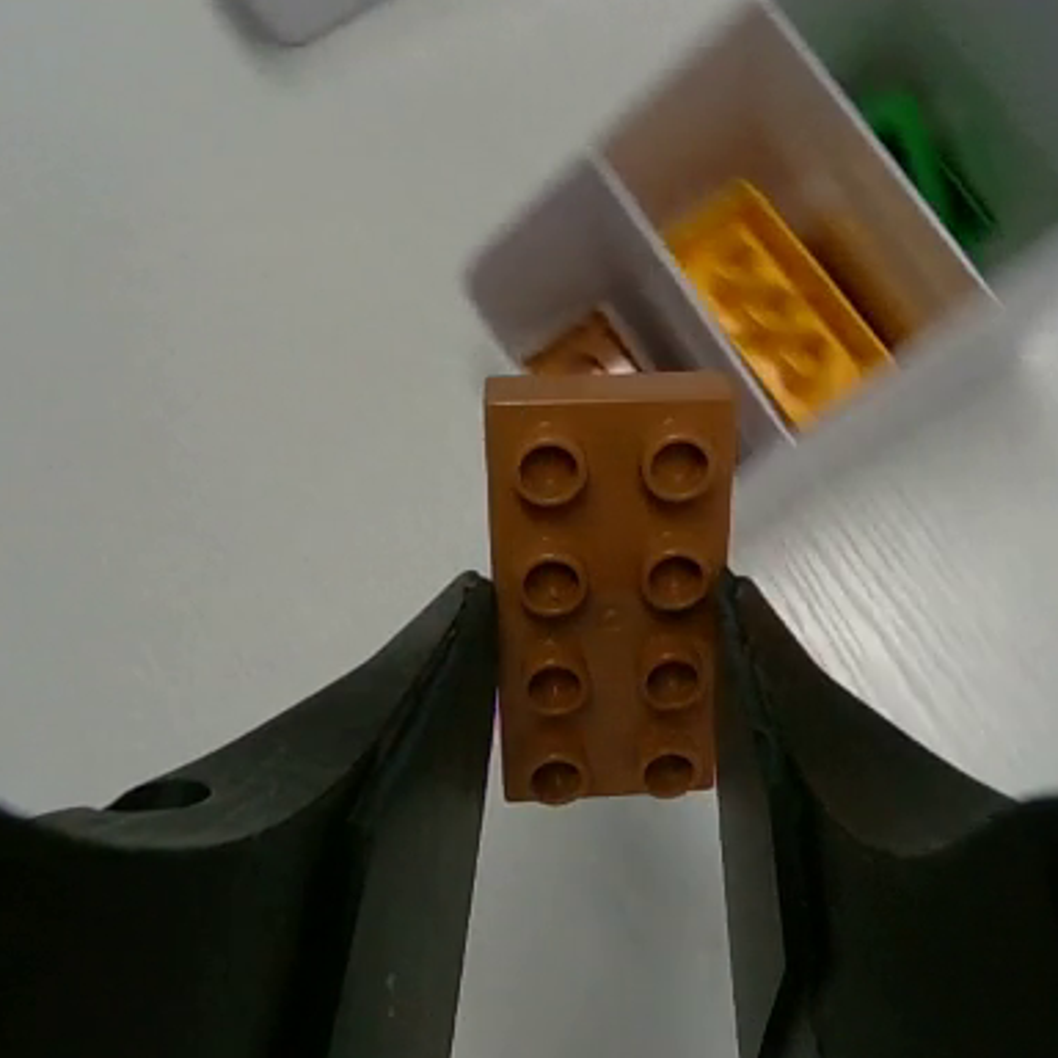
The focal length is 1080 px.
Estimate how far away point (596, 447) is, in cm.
13.6
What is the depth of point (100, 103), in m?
0.391
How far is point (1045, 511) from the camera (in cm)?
33.6
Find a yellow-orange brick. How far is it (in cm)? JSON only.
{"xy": [770, 296], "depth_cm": 29.1}
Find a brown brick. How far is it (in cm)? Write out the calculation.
Position in the image: (610, 582)
Edge pixels: (497, 589), (717, 589)
Span in pixels = 717 - 497 = 220 px
Real span ~ 2.9 cm
Depth = focal length * real span / span in pixels = 1080 * 2.9 / 220 = 14.2 cm
